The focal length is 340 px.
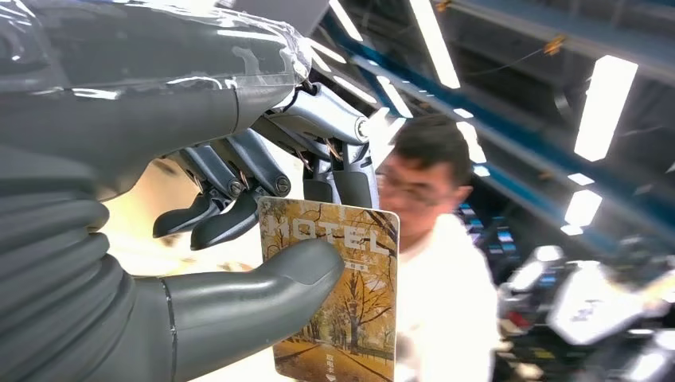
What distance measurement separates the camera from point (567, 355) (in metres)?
1.59
